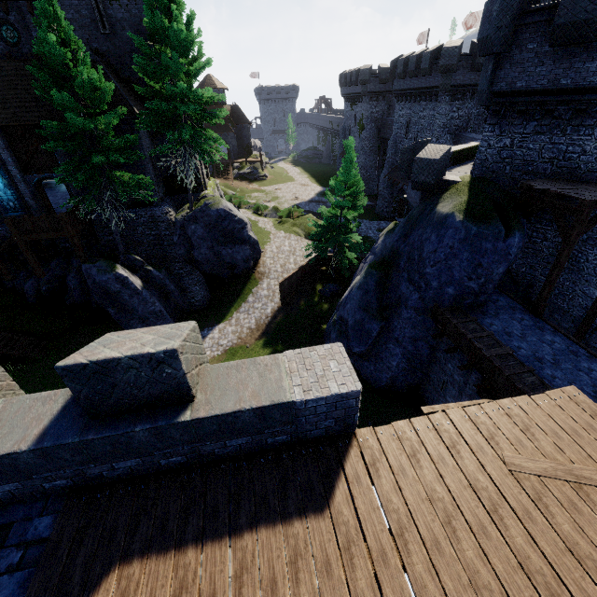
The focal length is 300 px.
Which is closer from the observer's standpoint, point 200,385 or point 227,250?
point 200,385

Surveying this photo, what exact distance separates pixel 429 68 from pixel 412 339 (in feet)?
89.4

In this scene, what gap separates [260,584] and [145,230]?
929 inches

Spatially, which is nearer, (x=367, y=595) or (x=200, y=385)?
(x=367, y=595)

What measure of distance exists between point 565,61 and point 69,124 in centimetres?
2173

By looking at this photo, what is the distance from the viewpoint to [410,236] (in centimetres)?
1666

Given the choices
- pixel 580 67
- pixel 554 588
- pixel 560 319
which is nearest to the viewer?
pixel 554 588

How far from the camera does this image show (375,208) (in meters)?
44.2

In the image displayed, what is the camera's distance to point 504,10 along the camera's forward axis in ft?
37.4

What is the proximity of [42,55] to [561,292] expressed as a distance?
28.1m

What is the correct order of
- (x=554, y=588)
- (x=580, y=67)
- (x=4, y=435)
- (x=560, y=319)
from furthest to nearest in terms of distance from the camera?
(x=560, y=319) → (x=580, y=67) → (x=4, y=435) → (x=554, y=588)

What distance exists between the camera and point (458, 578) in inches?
127

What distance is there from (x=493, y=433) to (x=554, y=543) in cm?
136

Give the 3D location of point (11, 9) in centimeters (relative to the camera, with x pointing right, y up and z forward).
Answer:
(-1700, 1711, 1769)

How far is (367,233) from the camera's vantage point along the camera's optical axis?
36.1 m

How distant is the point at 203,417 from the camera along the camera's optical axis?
3.88m

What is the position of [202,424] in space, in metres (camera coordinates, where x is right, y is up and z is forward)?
(-1.26, -1.67, 3.94)

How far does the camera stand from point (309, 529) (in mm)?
3660

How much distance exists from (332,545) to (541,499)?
274 centimetres

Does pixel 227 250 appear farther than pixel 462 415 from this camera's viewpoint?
Yes

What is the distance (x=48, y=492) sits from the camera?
411 centimetres

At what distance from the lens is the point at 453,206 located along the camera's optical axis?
14.2 m

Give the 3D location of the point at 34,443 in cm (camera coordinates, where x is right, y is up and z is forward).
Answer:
(-323, -178, 366)
